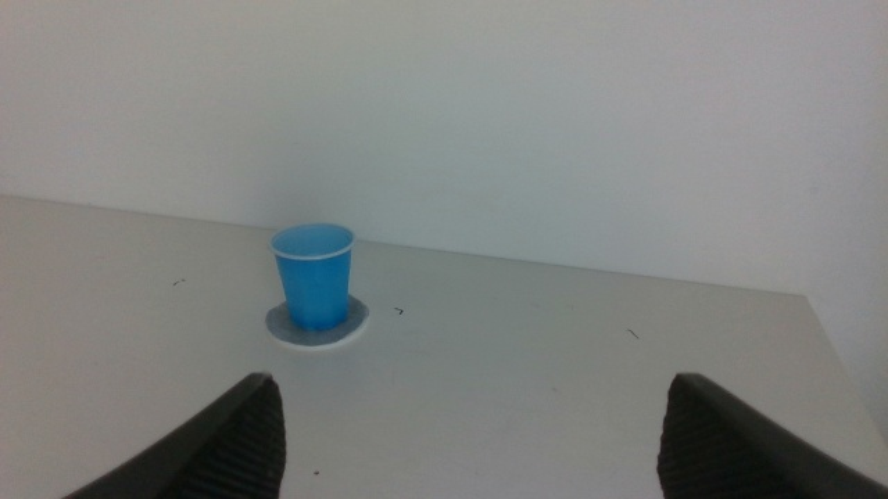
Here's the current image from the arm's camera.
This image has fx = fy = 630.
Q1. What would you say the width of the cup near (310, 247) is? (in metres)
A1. 0.054

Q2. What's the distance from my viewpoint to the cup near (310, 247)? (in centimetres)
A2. 54.6

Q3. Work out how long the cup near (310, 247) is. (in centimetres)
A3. 9.2

